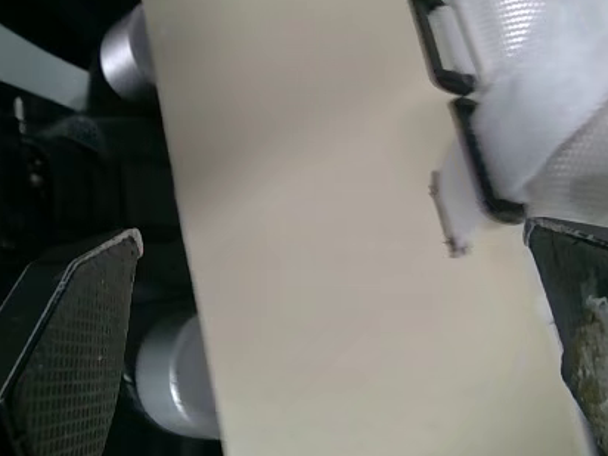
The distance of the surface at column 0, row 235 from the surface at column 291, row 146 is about 0.14 m.
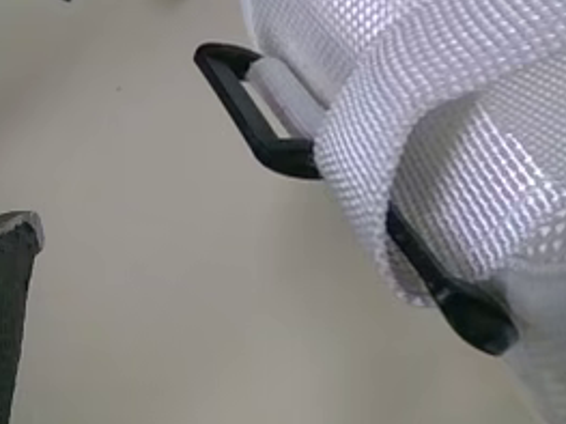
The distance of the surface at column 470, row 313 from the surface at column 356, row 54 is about 0.04 m.
